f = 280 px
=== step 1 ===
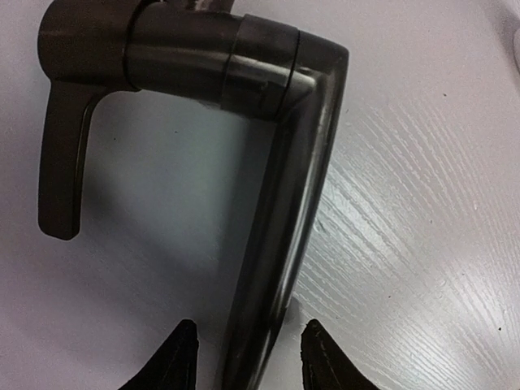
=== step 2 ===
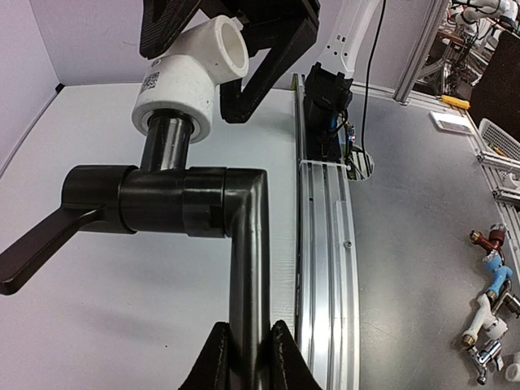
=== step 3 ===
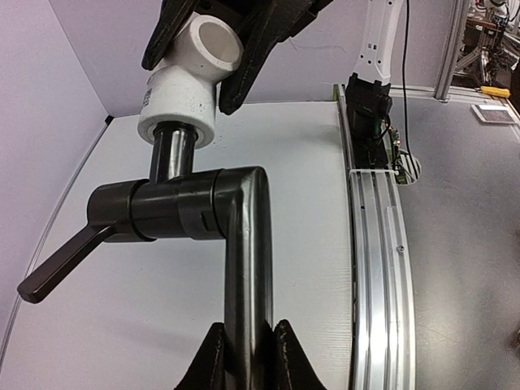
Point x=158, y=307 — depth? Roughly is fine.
427 millimetres
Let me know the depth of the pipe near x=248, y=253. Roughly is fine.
87 millimetres
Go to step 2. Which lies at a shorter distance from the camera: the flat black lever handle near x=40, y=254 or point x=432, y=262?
the flat black lever handle near x=40, y=254
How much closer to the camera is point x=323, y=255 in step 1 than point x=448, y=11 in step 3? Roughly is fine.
343 millimetres
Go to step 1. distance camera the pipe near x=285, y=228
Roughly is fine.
70 millimetres
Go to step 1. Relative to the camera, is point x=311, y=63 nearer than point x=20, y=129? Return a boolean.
true
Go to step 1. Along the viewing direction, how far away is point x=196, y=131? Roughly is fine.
87 millimetres
